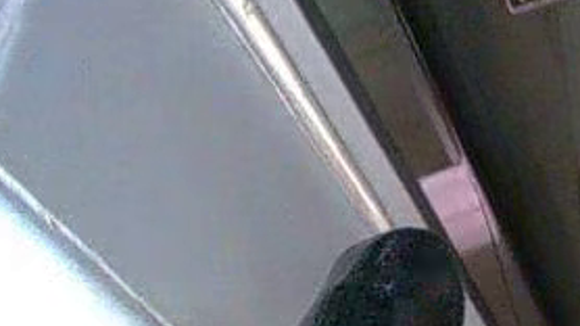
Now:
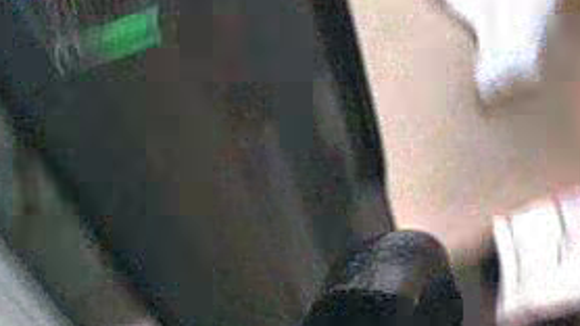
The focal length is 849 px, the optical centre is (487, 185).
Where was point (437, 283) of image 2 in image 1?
on the gripper
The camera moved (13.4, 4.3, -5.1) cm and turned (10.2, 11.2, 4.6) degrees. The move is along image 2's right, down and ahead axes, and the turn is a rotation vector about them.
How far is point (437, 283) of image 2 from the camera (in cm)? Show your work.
Same point in image 1: it moves with the camera, so can't triangulate
Estimated depth ≈ 9.1 cm
